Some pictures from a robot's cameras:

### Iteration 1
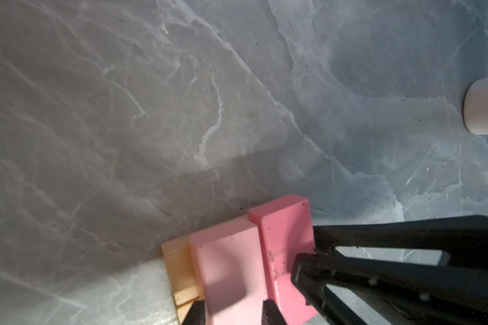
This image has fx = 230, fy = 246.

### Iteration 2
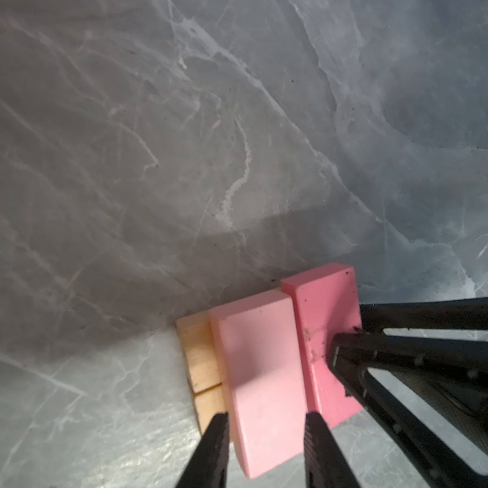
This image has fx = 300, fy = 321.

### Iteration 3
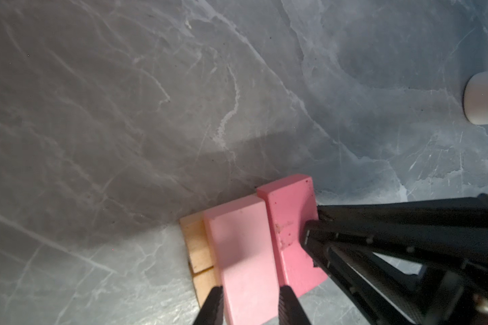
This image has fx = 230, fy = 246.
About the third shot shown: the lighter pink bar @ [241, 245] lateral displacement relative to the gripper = left by 0.4 centimetres
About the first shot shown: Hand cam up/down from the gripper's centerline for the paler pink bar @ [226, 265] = up
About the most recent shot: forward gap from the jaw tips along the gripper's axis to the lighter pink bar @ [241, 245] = 2.1 centimetres
